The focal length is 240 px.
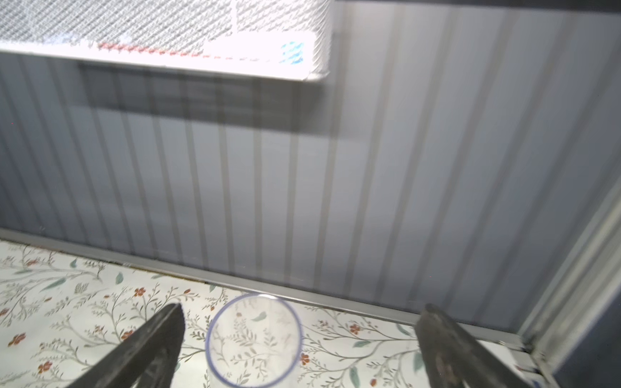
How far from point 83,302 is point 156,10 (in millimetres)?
438

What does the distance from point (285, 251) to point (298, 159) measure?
0.172 metres

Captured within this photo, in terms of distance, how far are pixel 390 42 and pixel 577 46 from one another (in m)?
0.191

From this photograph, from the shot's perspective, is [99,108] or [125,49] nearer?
[125,49]

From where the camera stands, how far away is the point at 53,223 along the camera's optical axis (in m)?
0.512

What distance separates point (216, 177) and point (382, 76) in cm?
29.0

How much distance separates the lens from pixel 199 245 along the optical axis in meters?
0.471

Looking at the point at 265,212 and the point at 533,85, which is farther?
the point at 265,212

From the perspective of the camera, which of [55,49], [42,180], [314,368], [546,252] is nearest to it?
[55,49]

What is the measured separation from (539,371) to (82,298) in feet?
2.423

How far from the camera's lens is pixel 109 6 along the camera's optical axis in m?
0.213

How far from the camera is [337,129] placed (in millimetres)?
333

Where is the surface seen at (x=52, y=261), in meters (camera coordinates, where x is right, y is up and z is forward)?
(-0.500, -0.122, 0.451)

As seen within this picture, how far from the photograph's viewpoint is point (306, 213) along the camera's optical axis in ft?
1.313

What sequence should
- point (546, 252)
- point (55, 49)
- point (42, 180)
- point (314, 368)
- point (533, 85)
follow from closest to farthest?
point (55, 49) < point (533, 85) < point (314, 368) < point (546, 252) < point (42, 180)

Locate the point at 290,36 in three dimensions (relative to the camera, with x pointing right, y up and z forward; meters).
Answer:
(-0.018, 0.127, 0.199)

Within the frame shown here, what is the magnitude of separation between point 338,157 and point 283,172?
3.46 inches

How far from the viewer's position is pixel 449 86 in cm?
29.1

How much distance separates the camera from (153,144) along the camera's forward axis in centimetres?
38.7

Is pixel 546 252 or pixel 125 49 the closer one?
pixel 125 49

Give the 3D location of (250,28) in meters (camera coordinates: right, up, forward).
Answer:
(-0.054, 0.139, 0.206)

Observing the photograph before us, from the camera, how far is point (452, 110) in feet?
0.991

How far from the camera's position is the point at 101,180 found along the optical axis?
1.441 ft
